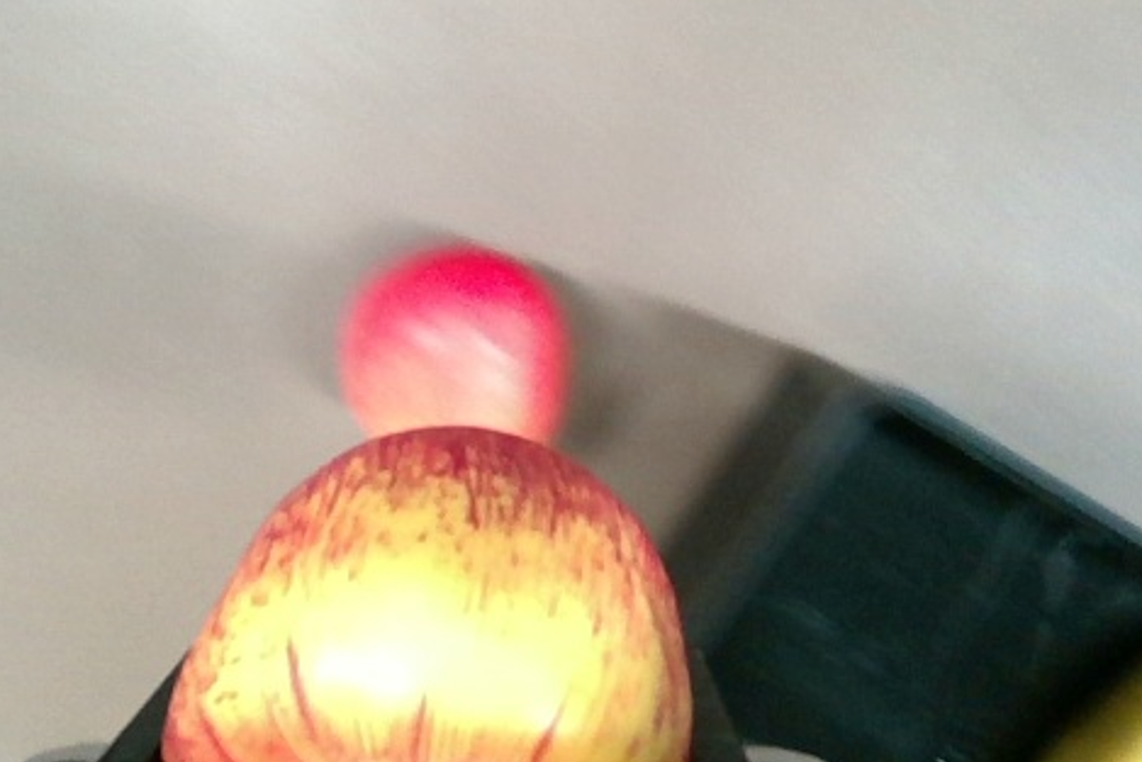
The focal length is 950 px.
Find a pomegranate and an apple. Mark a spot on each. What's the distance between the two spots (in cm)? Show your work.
Pomegranate: at (456, 342), depth ≈ 29.4 cm
Apple: at (437, 678), depth ≈ 10.4 cm
Difference in the image plane ≈ 4.1 cm
Depth difference = 29.4 − 10.4 = 19.0 cm
Distance = √(difference in the image plane² + depth difference²) = √(4.1² + 19.0²) = 19.4 cm
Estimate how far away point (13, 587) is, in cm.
40.4
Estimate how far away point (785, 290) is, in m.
0.348
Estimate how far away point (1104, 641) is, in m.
0.364
